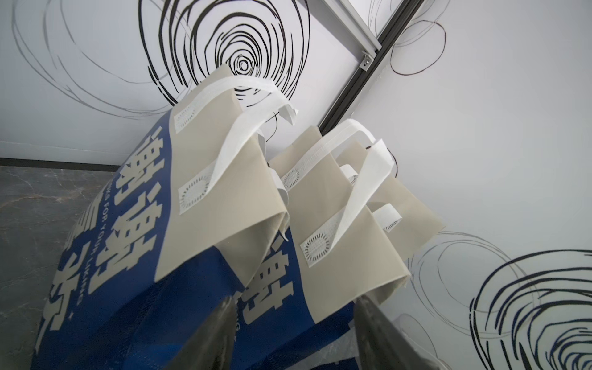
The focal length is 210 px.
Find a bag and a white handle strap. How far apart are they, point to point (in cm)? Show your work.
Bag: at (142, 279), depth ≈ 12.2 cm
White handle strap: at (350, 126), depth ≈ 22.6 cm
Gap in the image plane ≈ 18.9 cm
Depth gap = 22.6 - 12.2 = 10.4 cm
Straight-line distance = sqrt(gap in the image plane^2 + depth gap^2) = sqrt(18.9^2 + 10.4^2) = 21.6 cm
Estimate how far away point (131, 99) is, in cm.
35.4
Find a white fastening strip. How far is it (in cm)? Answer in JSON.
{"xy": [387, 216], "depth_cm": 29.9}
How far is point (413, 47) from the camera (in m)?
0.50
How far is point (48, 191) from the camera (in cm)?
29.4
